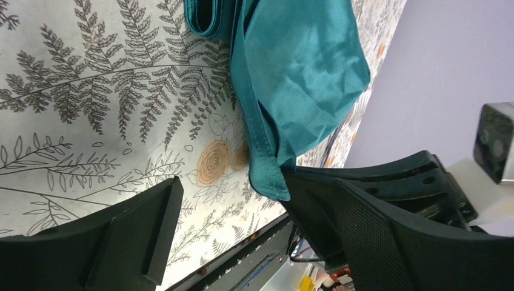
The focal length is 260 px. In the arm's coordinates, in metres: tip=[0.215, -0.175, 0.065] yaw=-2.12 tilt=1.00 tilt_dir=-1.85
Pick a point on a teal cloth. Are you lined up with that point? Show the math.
Teal cloth: at (300, 70)
Where the gripper would land, going straight down: (184, 147)
Error right in the image ≈ 0.140 m
Error up in the image ≈ 0.014 m
Image right, in the arm's axes = (cos(yaw), sin(yaw)) = (cos(-2.12), sin(-2.12)) = (-0.522, -0.853)
Image up, in the arm's axes = (-sin(yaw), cos(yaw)) = (0.853, -0.522)
Move = error right · image right + error up · image up = 0.140 · (-0.522, -0.853) + 0.014 · (0.853, -0.522) = (-0.061, -0.127) m
New position = tip + move = (0.215, -0.175) + (-0.061, -0.127) = (0.154, -0.302) m
Length of the move = √((-0.061)² + (-0.127)²) = 0.141 m
Lined up (within 0.02 m)? 0.141 ≥ 0.02, so no
